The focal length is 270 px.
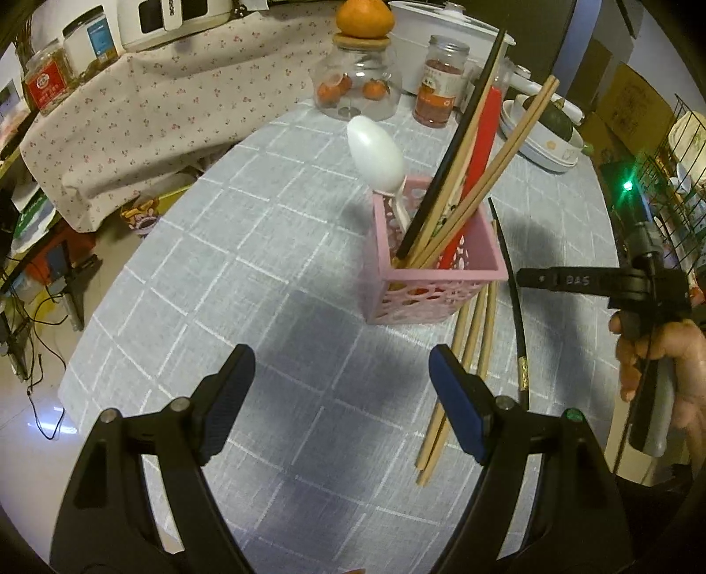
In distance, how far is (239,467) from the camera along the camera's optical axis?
16.5 cm

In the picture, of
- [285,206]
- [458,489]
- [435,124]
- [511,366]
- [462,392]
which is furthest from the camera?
[435,124]

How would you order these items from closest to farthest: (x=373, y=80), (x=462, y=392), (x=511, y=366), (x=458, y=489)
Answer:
(x=462, y=392)
(x=458, y=489)
(x=511, y=366)
(x=373, y=80)

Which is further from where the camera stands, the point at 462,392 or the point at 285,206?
the point at 285,206

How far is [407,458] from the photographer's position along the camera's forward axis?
0.573 feet

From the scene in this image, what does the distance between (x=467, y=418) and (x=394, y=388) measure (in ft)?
0.436

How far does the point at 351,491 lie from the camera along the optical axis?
16.2 cm

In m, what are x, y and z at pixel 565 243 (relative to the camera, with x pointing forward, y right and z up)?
(0.272, 0.304, 0.047)

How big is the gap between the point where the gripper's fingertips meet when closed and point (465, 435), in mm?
74

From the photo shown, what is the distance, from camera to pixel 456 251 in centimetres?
18.8

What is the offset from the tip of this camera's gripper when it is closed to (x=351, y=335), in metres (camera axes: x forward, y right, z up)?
(0.087, 0.008, -0.011)

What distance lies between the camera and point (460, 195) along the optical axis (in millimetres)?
161

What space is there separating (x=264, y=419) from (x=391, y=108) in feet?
1.402

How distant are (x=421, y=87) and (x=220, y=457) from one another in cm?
49.7

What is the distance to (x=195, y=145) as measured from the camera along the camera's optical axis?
0.436 meters

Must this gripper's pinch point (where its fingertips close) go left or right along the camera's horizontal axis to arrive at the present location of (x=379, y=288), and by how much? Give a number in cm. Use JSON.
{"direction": "right", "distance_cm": 2.3}

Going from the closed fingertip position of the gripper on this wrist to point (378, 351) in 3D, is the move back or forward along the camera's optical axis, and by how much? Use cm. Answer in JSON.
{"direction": "forward", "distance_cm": 8.3}

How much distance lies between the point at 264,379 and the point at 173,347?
9.1cm

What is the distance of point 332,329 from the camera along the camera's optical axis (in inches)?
8.63

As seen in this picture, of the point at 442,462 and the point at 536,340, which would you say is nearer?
the point at 442,462

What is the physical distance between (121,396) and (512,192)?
51.8 centimetres

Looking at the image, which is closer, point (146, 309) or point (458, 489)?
point (458, 489)

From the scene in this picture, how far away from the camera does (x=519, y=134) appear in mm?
125

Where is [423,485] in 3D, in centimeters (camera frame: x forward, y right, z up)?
(16.3, 6.6, -16.4)

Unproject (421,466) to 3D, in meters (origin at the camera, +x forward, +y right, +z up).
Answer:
(0.168, 0.063, -0.147)

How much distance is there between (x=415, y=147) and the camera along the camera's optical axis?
12.91 inches

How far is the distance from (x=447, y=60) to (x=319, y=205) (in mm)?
274
